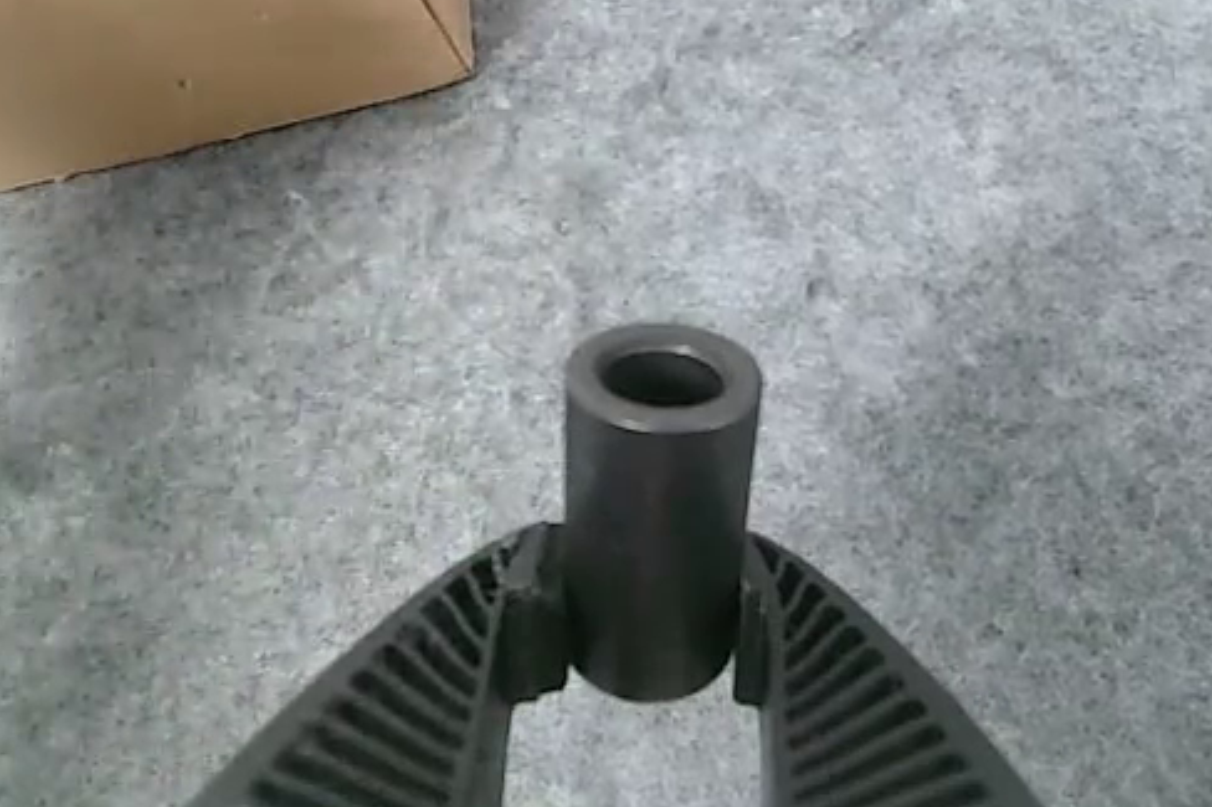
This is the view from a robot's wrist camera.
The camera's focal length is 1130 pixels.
What is the longest measurement of the black sleeve at (661, 515), in m? Just the number.
Answer:
0.042
I need the actual distance from the box at (170, 43) to the black sleeve at (661, 515), not the on-screen one. [m] Just the number.
Answer:
0.211
Set the gripper width for the black sleeve at (661, 515): how wide is it, in m? Just the number.
Answer:
0.019
